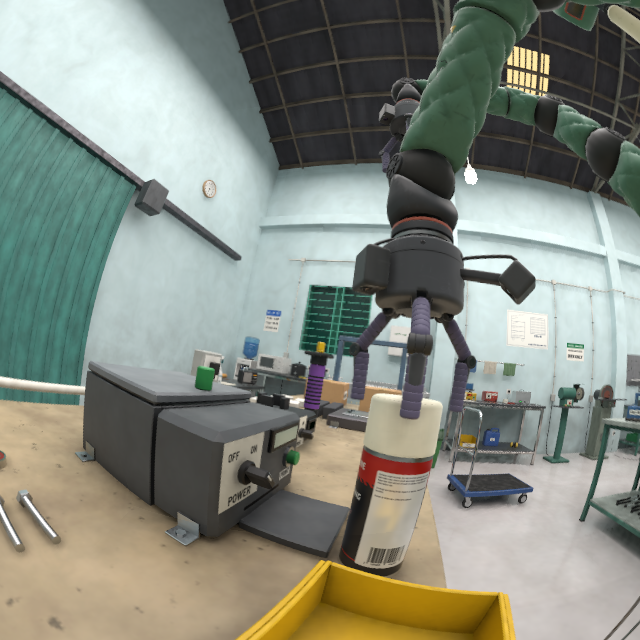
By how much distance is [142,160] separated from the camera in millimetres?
2521

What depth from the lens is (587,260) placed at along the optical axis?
3411 mm

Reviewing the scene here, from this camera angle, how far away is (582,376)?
312.3cm

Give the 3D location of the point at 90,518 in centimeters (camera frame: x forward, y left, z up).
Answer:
(14.5, 21.7, -18.7)

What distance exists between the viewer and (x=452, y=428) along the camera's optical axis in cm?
370.7

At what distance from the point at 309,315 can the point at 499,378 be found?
3.427 metres

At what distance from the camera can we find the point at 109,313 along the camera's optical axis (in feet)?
8.231

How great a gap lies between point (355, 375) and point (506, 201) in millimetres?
5770

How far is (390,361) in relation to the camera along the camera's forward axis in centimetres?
422.7

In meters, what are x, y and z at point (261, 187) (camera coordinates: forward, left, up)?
(5.252, 1.232, 2.790)

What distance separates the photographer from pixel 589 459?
2382 mm

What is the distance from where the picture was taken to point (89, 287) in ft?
7.091

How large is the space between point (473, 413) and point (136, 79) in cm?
669.9

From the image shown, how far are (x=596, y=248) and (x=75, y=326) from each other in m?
8.048

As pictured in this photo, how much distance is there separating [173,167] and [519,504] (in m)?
5.528

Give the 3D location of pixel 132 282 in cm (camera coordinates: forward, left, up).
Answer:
(278.8, 227.8, 45.6)

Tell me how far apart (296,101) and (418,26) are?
9.373 ft

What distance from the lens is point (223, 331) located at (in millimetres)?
4699

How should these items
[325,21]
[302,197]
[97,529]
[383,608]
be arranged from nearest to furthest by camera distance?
[383,608] → [97,529] → [325,21] → [302,197]

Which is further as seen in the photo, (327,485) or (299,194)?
(299,194)

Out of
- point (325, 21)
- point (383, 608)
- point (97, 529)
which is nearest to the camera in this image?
point (383, 608)

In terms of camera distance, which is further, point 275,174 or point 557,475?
point 275,174

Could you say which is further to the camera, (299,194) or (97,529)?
(299,194)
